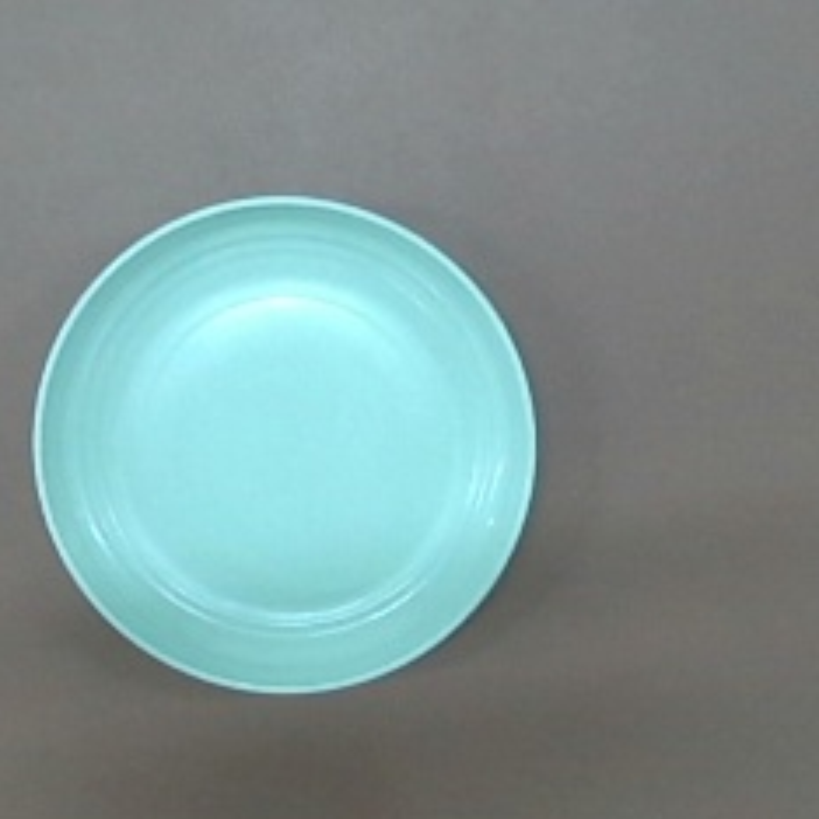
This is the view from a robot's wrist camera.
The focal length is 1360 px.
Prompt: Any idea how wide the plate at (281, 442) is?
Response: About 7.7 inches

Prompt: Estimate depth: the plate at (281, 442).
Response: About 21.7 inches

